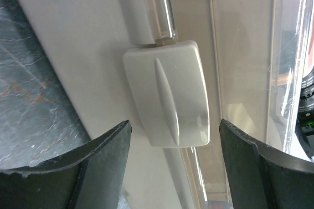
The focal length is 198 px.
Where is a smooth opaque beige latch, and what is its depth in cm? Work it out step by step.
Position in the image: (168, 93)
Edges: (134, 102), (206, 91)
Span in the image = sqrt((206 - 134)**2 + (102 - 91)**2) = 73 px
Physical span ~ 5.5 cm
Distance = focal length * physical span / span in the image = 198 * 5.5 / 73 = 14.9 cm
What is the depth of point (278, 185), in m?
0.064
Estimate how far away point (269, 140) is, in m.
0.191
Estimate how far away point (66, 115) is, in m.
0.219
